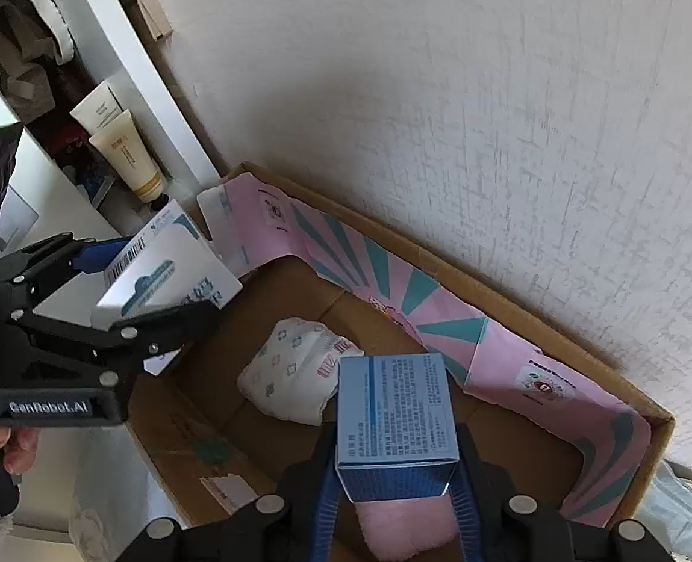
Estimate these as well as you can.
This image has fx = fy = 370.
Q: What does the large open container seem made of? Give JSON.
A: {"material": "cardboard"}
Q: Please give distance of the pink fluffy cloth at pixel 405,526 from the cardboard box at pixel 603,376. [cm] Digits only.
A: 13.2
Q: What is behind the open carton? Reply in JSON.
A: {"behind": "pale textured wall"}
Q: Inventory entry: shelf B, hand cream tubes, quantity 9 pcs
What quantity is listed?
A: 9 pcs
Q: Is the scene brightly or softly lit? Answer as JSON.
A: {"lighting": "soft"}
